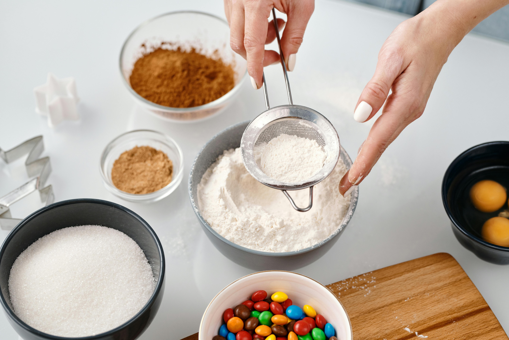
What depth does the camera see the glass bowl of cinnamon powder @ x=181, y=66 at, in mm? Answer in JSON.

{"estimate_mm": 625}

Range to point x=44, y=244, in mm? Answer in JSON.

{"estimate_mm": 478}

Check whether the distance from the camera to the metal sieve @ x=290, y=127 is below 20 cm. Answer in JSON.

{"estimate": false}

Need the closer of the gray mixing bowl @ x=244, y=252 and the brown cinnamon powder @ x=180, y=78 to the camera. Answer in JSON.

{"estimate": "gray mixing bowl"}

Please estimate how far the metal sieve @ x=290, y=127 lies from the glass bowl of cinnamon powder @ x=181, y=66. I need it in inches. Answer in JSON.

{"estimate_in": 7.0}

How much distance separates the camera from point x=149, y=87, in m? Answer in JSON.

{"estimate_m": 0.614}

